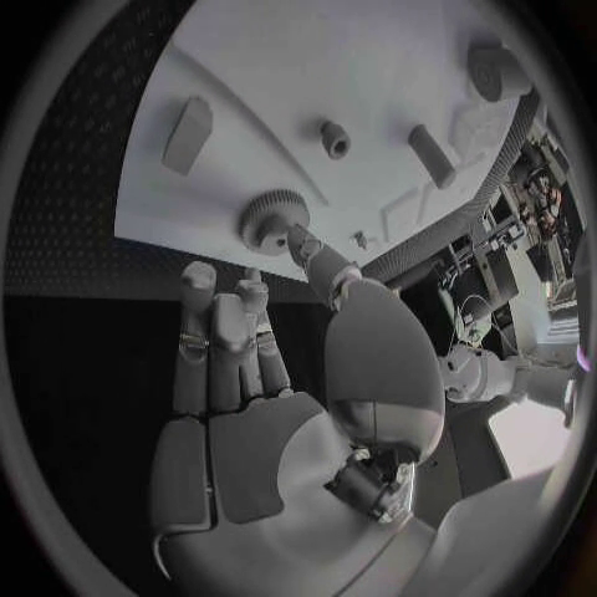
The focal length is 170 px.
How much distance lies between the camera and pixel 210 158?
7.5cm

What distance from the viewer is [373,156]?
94 millimetres

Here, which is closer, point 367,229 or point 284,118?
point 284,118

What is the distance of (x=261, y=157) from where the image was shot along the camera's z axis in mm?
88

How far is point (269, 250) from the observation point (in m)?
0.139

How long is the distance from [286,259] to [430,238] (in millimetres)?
407

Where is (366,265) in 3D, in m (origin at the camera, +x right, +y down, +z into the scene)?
(0.169, -0.062, 0.366)

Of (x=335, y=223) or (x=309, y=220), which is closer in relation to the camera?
(x=309, y=220)

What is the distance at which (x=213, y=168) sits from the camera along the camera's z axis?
0.081 m

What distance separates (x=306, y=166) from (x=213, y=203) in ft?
0.218

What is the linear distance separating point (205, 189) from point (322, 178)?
7.8 centimetres

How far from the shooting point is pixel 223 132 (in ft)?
0.217

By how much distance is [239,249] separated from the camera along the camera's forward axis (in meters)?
0.161

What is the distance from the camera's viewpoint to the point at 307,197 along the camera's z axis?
0.430ft

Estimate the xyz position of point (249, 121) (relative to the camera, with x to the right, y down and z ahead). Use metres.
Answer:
(-0.023, -0.074, 0.067)

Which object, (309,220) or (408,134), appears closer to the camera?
(408,134)

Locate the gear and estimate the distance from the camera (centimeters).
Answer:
(274, 223), 12.0 centimeters

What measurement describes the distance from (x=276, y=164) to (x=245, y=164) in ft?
0.067
